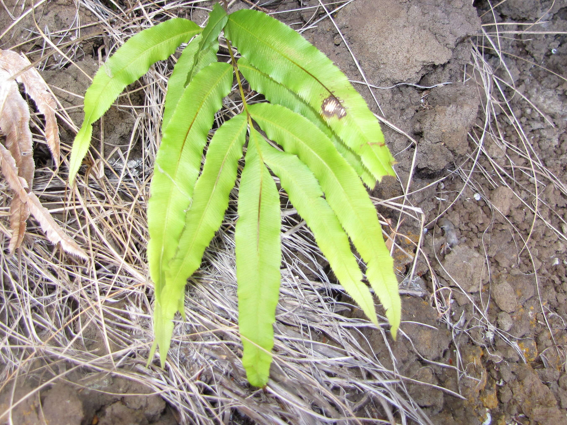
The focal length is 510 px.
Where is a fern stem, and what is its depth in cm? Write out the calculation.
Position in the image: (237, 74)
Opposite edges: (227, 37), (247, 116)
Apparent size = √((247 − 227)² + (116 − 37)²) = 81 px
True size ≈ 3.9 cm
Depth = focal length × true size / apparent size = 510 × 3.9 / 81 = 24.6 cm
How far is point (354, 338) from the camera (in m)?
0.234
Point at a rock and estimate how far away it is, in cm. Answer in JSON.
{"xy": [405, 50], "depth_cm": 26.1}
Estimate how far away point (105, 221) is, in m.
0.241
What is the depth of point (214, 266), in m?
0.242
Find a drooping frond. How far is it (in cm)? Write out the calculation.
Position in the image: (258, 263)
Opposite edges: (254, 130), (258, 386)
Apparent size = √((258 − 254)² + (386 − 130)²) = 256 px
True size ≈ 10.5 cm
Depth = focal length × true size / apparent size = 510 × 10.5 / 256 = 20.9 cm
